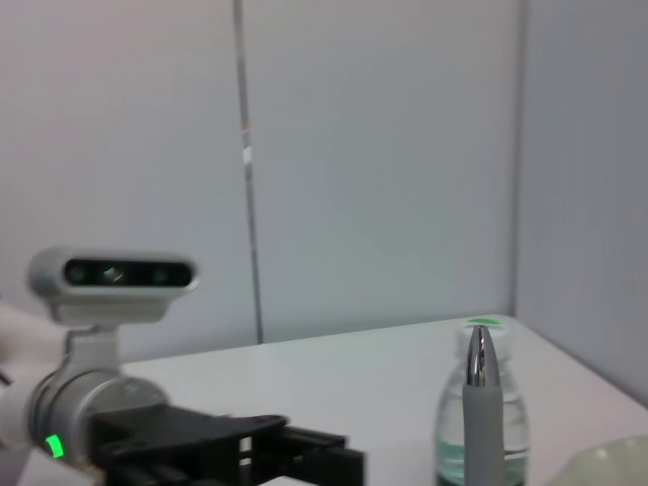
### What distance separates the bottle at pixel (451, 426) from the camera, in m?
0.387 m.

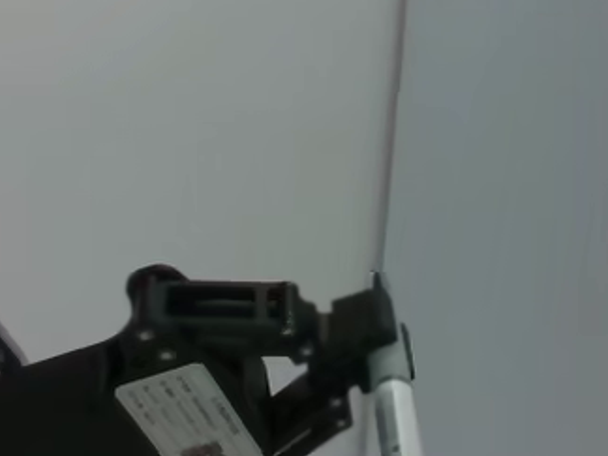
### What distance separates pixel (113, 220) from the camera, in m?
0.856 m.

